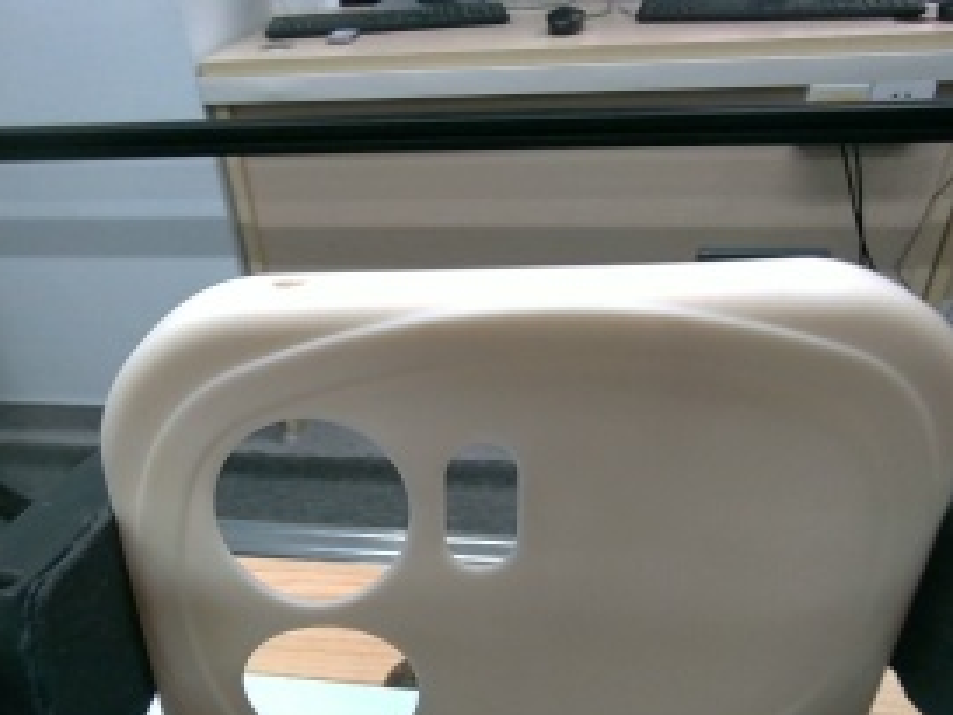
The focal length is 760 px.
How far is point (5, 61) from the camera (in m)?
1.231
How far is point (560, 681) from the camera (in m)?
0.080
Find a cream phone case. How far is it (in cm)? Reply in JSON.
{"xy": [549, 538], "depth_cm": 7.4}
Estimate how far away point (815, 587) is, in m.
0.076
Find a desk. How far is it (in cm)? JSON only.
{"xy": [619, 36], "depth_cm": 118.4}
